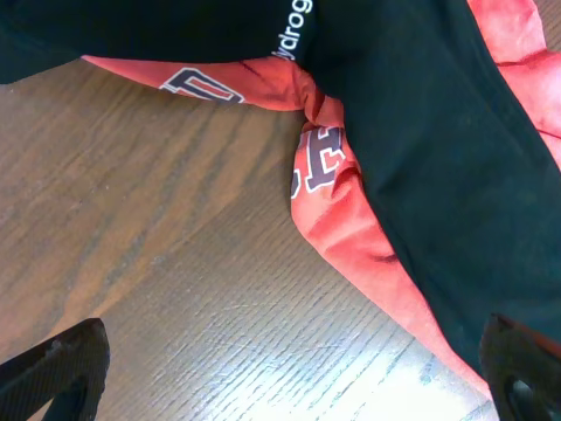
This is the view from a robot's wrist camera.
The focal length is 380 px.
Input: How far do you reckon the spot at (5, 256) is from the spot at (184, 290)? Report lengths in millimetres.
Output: 118 mm
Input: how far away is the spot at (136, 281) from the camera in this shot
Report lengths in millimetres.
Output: 251 mm
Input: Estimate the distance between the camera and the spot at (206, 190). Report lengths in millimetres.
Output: 252 mm
